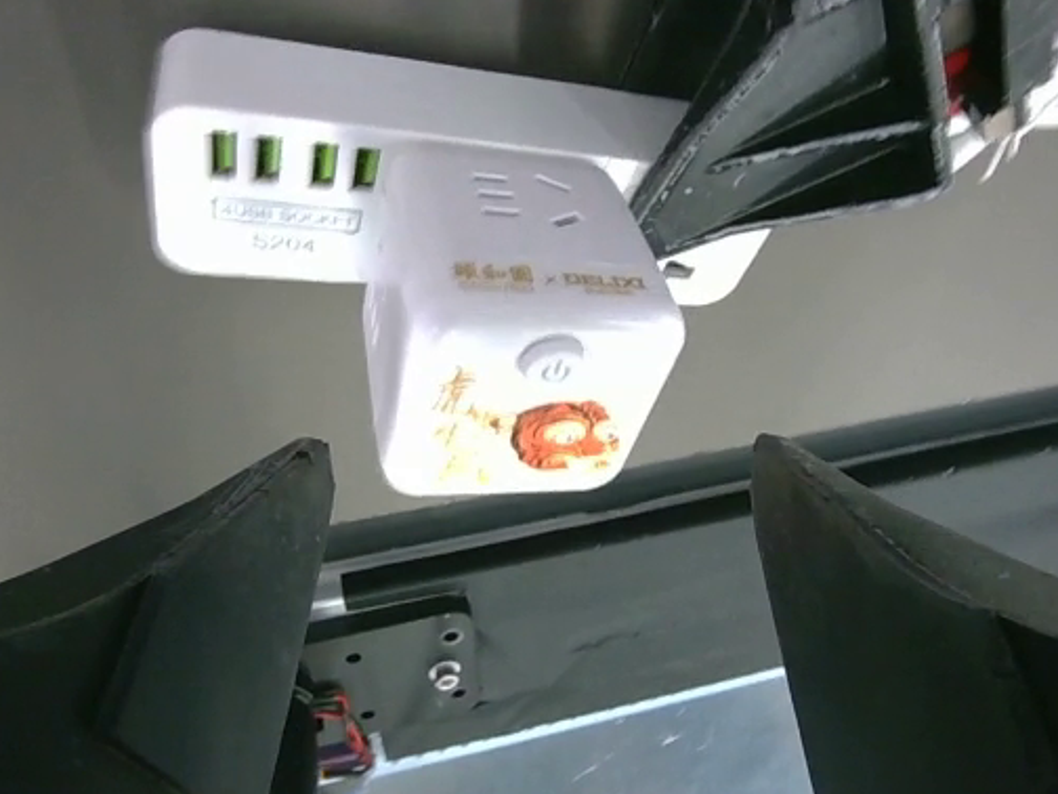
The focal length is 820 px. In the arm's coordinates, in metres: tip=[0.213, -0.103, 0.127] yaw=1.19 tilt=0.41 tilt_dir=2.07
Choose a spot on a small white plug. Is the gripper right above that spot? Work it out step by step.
Small white plug: at (525, 330)
Spot straight below the gripper: (514, 398)
Error right in the image ~ 0.003 m
Error up in the image ~ 0.015 m
Image right, in the arm's axes = (cos(yaw), sin(yaw)) = (cos(1.19), sin(1.19)) = (0.372, 0.928)
Image up, in the arm's axes = (-sin(yaw), cos(yaw)) = (-0.928, 0.372)
Move = error right * image right + error up * image up = 0.003 * (0.372, 0.928) + 0.015 * (-0.928, 0.372) = (-0.013, 0.008) m
Goal = tip + move = (0.213, -0.103) + (-0.013, 0.008) = (0.200, -0.095) m
Distance to move = sqrt((-0.013)**2 + 0.008**2) = 0.015 m
Lined up (within 0.02 m)? 0.015 < 0.02, so yes
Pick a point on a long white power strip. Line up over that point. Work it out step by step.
Long white power strip: at (273, 135)
Spot straight below the gripper: (514, 398)
Error right in the image ~ -0.040 m
Error up in the image ~ 0.041 m
Image right, in the arm's axes = (cos(yaw), sin(yaw)) = (cos(1.19), sin(1.19)) = (0.372, 0.928)
Image up, in the arm's axes = (-sin(yaw), cos(yaw)) = (-0.928, 0.372)
Move = error right * image right + error up * image up = -0.040 * (0.372, 0.928) + 0.041 * (-0.928, 0.372) = (-0.053, -0.022) m
Goal = tip + move = (0.213, -0.103) + (-0.053, -0.022) = (0.160, -0.125) m
Distance to move = sqrt((-0.053)**2 + (-0.022)**2) = 0.057 m
Lined up already (within 0.02 m)? 0.057 >= 0.02, so no
